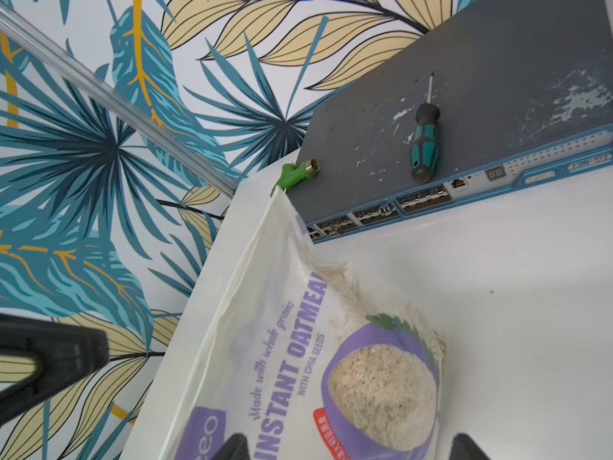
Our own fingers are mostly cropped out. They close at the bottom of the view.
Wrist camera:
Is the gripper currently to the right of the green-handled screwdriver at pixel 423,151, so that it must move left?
no

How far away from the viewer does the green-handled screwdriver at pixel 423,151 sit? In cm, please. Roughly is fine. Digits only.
31

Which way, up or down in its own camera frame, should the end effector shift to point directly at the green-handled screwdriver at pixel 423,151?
up

